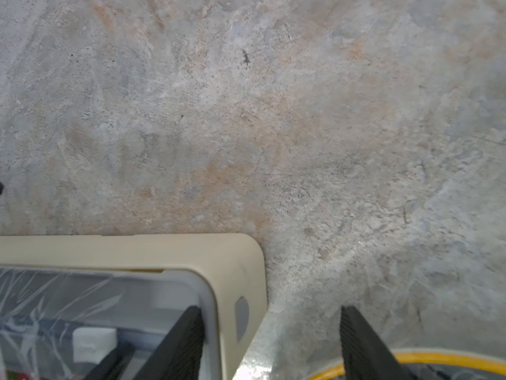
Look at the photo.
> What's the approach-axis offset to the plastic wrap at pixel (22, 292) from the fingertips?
0.020 m
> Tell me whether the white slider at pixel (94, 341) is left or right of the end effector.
left
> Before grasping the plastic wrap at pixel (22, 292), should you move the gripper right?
no
